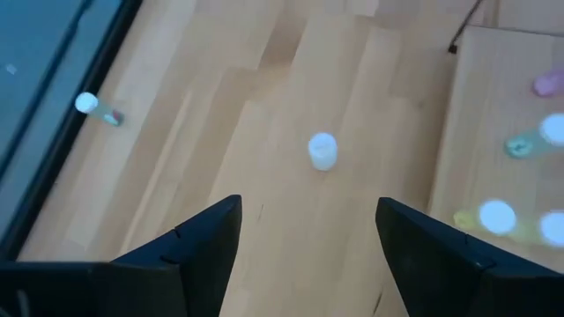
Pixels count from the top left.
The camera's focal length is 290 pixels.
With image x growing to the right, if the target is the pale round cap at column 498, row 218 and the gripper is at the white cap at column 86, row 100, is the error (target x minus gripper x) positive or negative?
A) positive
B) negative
A
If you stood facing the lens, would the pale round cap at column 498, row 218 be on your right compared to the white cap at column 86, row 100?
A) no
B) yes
A
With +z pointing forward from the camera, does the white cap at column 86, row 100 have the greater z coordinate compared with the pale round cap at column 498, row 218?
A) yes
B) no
A
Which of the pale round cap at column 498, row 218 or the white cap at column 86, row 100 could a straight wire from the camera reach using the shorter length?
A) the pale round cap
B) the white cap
A
